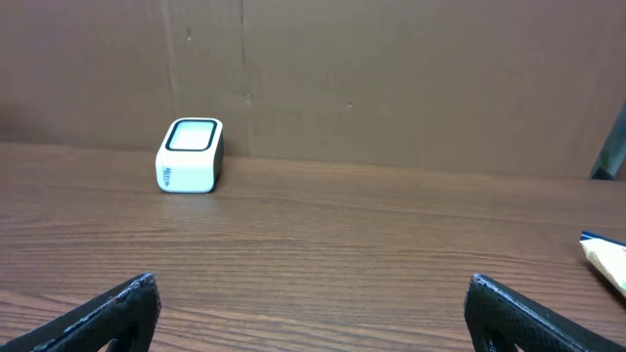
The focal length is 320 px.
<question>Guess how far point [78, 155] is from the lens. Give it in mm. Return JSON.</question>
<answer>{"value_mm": 624}</answer>
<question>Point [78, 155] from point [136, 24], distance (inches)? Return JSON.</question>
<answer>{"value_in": 11.1}</answer>
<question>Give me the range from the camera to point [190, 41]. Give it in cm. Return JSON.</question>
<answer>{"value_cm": 56.2}</answer>
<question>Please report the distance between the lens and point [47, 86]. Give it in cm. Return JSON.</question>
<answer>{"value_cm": 62.7}</answer>
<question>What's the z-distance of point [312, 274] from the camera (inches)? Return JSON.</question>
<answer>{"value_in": 13.9}</answer>
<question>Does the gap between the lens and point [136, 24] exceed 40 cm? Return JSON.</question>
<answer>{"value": true}</answer>
